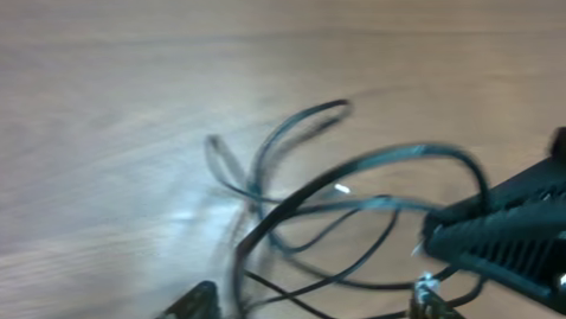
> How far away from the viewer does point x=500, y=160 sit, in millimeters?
About 605 mm.
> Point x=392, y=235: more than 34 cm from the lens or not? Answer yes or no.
Yes
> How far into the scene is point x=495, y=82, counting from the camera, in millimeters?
Roughly 646 mm.
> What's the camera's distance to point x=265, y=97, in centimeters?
Around 50.4 cm.
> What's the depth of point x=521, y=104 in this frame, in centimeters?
I'd say 65.3 cm.
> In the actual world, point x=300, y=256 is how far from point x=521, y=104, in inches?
The distance is about 19.6 in.
